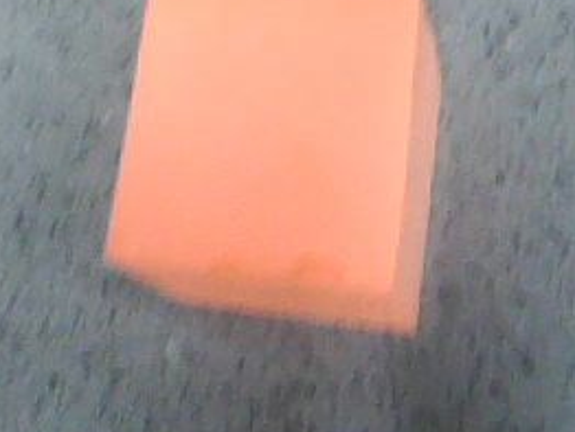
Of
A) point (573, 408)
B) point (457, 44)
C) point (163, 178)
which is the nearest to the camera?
point (163, 178)

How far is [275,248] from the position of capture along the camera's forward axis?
0.694 feet

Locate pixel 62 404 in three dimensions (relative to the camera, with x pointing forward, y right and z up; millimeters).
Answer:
(276, -57, -48)

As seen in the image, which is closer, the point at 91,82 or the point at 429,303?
the point at 429,303

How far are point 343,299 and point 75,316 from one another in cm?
8.7

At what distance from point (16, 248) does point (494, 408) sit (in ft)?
0.424

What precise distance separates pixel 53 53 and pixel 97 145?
31 mm

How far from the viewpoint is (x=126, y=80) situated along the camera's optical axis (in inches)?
11.49

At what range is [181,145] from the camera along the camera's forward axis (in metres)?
0.220

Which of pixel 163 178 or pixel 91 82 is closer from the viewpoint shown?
pixel 163 178

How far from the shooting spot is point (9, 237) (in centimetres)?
28.9

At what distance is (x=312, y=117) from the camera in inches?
8.48

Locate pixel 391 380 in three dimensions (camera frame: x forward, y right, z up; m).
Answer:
(0.261, 0.025, -0.039)

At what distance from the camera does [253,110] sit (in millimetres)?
219

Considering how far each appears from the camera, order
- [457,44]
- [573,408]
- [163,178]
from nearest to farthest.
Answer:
[163,178], [573,408], [457,44]

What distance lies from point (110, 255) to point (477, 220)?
0.308ft

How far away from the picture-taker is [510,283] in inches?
10.24

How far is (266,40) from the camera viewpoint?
0.726 feet

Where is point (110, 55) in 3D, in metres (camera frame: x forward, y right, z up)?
(0.294, -0.049, 0.044)

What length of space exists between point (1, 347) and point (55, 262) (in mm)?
26

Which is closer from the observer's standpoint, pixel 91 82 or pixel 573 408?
pixel 573 408

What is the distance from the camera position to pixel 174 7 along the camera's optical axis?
0.749 feet

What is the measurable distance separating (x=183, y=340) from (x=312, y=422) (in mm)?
38
